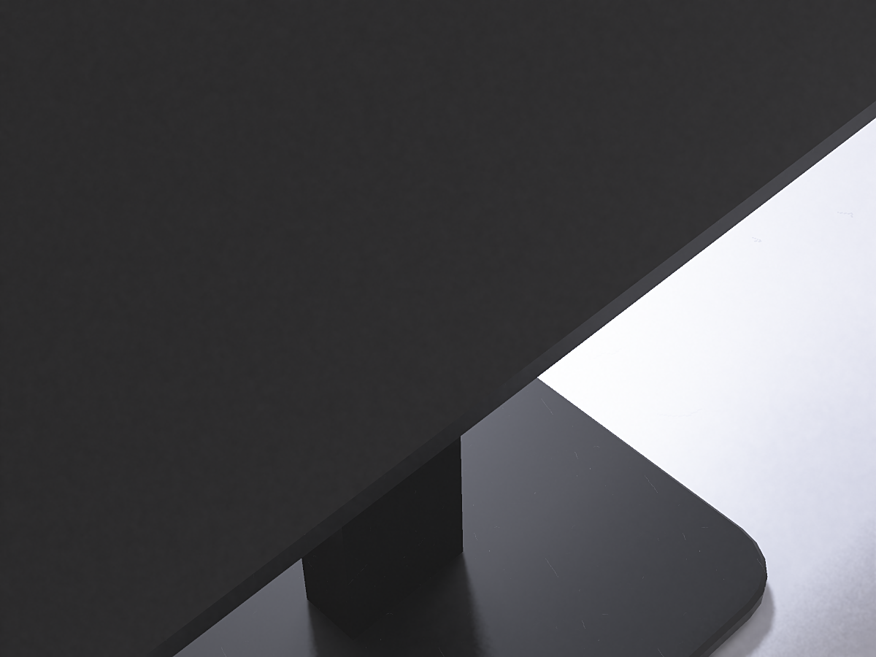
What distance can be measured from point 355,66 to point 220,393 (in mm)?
98

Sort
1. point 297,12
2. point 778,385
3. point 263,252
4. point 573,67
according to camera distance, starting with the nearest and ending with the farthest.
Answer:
point 297,12
point 263,252
point 573,67
point 778,385

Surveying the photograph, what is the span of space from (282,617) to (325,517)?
0.101 metres

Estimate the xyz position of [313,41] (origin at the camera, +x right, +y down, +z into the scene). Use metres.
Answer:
(-0.030, -0.070, 0.447)

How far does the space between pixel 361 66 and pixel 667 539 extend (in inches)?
11.02

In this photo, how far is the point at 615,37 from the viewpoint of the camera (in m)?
0.545

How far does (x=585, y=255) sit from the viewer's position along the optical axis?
604 mm

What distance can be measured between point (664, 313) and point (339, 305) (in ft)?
0.934

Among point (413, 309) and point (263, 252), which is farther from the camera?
point (413, 309)

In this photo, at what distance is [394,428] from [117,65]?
0.661 feet

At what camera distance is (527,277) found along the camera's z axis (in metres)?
0.584

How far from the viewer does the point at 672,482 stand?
2.296ft

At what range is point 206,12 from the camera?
41.5 centimetres

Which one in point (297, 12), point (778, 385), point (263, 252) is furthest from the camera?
point (778, 385)

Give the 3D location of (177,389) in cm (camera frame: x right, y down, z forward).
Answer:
(-6.9, 1.6, 48.3)

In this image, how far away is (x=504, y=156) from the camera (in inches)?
21.12

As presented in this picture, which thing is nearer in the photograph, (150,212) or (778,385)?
(150,212)

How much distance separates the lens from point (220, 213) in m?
0.457

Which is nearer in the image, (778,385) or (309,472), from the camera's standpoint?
(309,472)

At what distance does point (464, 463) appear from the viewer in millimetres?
708

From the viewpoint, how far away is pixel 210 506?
524mm

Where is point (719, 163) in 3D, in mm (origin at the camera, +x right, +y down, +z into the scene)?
(98, -57, 638)

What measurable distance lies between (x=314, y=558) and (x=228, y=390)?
0.153 meters
